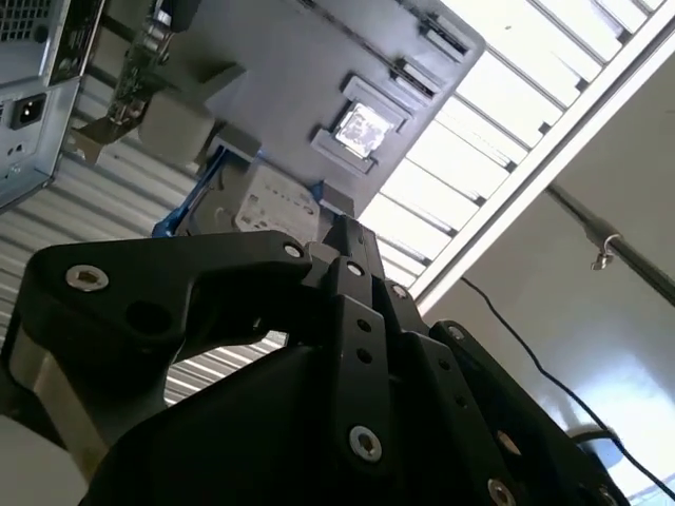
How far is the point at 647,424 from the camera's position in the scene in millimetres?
1814

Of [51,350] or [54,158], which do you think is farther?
[54,158]

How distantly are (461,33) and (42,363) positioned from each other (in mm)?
302

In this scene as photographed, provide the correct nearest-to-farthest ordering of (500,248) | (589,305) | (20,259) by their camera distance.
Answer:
(20,259), (500,248), (589,305)

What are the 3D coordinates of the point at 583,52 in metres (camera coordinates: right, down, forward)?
(0.190, -0.154, 0.318)

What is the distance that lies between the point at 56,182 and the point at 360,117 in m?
0.278

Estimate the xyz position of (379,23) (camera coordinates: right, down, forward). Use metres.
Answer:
(0.031, -0.166, 0.300)

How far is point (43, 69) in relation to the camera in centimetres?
26.5

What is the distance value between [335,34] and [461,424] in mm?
299

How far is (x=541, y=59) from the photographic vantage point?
320 mm

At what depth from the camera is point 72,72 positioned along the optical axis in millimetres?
300

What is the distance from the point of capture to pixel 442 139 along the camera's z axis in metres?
0.353

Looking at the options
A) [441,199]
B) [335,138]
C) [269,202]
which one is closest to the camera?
[269,202]

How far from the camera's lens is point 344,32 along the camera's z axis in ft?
0.992

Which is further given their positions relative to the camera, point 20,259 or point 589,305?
point 589,305

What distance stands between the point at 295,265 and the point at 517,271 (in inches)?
54.51

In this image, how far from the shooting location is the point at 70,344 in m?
0.066

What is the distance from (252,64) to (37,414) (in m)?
0.295

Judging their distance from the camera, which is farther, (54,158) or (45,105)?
(54,158)

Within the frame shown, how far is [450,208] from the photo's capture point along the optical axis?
38.6 centimetres

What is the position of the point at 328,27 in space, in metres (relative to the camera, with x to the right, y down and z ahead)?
(-0.006, -0.163, 0.301)

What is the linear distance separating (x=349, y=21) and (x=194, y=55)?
0.388 feet

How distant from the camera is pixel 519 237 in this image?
128.7 cm
